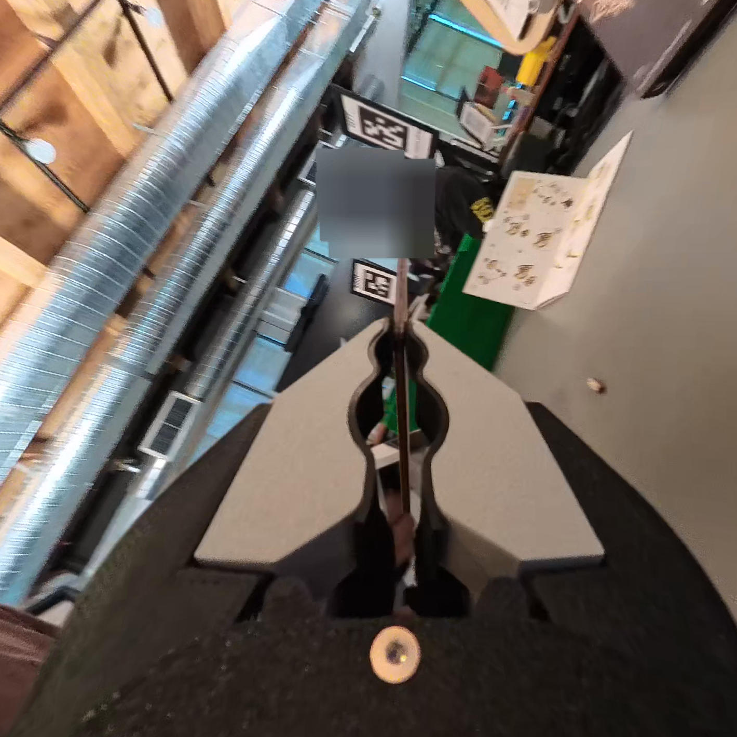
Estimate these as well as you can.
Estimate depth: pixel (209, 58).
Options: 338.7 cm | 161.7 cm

338.7 cm

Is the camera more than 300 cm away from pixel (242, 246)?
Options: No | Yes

Yes

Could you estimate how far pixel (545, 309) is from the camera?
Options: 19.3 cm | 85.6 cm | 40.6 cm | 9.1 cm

40.6 cm

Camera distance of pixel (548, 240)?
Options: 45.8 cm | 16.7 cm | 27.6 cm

45.8 cm

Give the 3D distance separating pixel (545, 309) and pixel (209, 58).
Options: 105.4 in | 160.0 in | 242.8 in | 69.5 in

160.0 in

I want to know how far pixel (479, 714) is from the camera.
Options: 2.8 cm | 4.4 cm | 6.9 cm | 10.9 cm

4.4 cm

